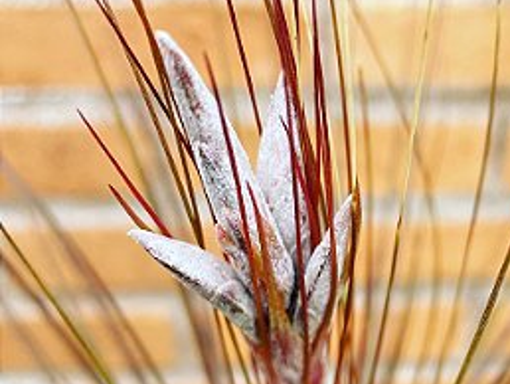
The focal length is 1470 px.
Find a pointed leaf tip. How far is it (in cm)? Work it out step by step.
Location: (281, 171)
Opposite edges: (281, 72), (293, 258)
Span in the image = sqrt((293 - 281)^2 + (258 - 72)^2) = 186 px
Physical span ≈ 6.5 cm
Distance = focal length * physical span / span in the image = 1470 * 6.5 / 186 = 51.4 cm
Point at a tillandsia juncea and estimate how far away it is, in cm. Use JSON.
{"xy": [267, 284], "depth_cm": 48.8}
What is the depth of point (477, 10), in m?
0.92
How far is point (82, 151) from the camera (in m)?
0.93
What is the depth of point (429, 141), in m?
0.97
